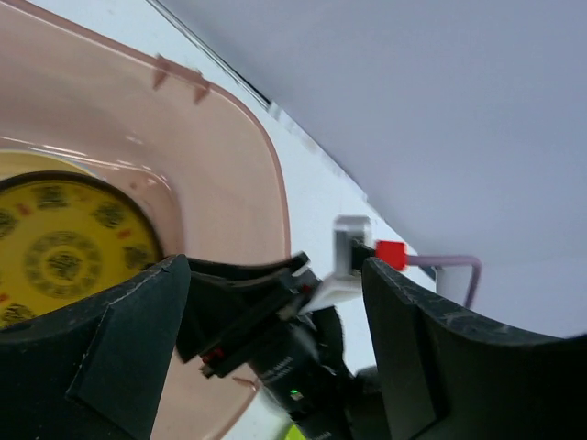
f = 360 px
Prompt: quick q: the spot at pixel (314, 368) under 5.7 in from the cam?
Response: Nope

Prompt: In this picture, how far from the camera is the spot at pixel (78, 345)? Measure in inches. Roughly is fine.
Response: The depth is 3 in.

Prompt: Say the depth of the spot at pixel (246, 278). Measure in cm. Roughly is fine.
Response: Roughly 28 cm from the viewpoint.

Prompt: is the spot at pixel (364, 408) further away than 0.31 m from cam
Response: Nope

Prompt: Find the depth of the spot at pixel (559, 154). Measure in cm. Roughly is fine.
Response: Its depth is about 62 cm.

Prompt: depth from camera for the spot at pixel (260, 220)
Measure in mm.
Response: I'd say 391 mm.

